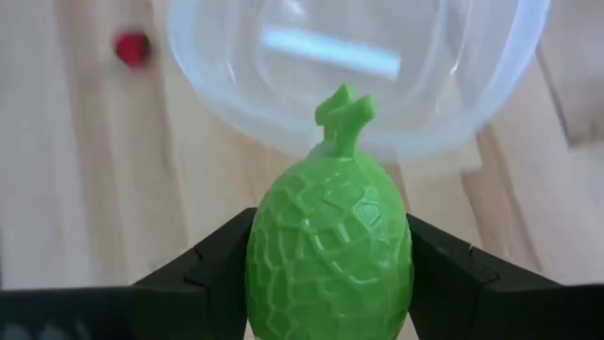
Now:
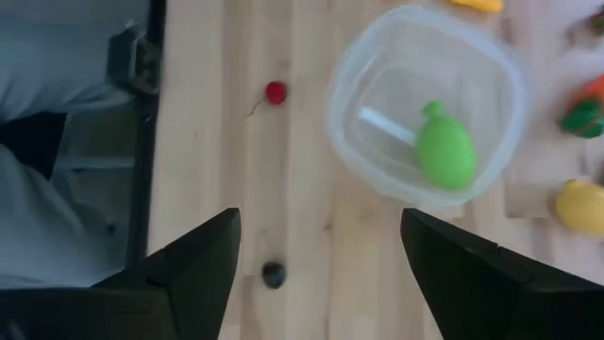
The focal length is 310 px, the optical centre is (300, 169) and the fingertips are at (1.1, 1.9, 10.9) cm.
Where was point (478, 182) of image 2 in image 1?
[487, 90]
